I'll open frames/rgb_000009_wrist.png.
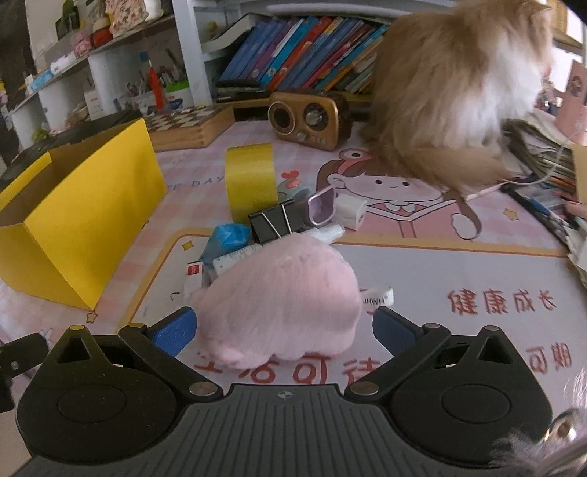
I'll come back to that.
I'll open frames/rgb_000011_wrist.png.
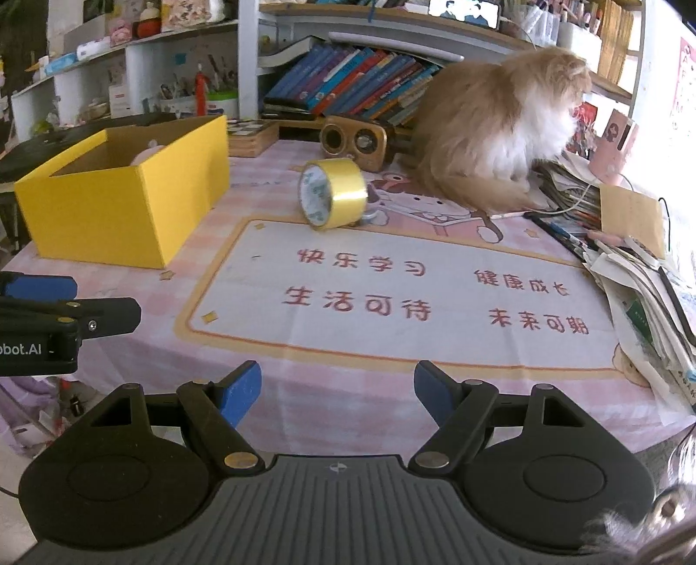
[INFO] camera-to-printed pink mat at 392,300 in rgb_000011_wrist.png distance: 30 centimeters
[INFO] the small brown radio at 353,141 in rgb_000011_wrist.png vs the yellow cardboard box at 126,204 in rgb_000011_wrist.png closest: the yellow cardboard box
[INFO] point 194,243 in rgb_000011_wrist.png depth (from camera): 35 centimeters
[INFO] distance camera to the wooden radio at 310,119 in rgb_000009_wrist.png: 38 centimeters
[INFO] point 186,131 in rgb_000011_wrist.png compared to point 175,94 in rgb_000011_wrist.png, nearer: point 186,131 in rgb_000011_wrist.png
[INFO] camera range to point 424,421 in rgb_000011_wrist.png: 23 centimeters
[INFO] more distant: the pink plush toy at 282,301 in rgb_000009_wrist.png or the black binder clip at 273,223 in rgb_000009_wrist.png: the black binder clip
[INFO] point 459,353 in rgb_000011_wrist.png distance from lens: 26 centimeters
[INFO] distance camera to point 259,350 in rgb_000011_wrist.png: 24 centimeters
